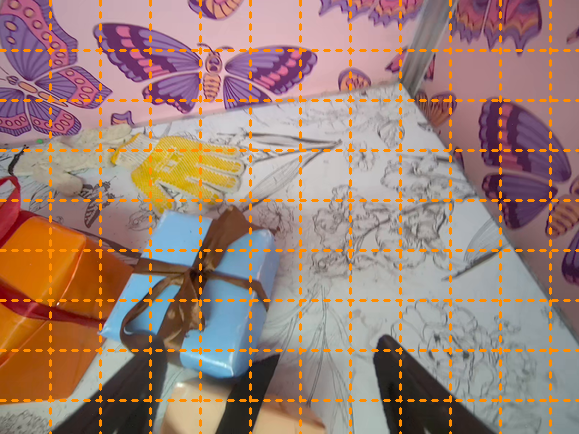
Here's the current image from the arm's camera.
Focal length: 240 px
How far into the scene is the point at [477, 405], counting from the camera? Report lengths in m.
0.260 m
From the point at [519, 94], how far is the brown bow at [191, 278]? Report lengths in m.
0.462 m
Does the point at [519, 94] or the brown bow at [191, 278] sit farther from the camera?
The point at [519, 94]
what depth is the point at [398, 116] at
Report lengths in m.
0.462 m
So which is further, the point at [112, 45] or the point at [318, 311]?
The point at [112, 45]
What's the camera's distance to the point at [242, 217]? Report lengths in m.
0.266 m
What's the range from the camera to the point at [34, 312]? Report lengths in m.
0.194 m
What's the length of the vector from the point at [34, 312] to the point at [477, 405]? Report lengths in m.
0.421 m
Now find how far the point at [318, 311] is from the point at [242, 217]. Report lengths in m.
0.140 m
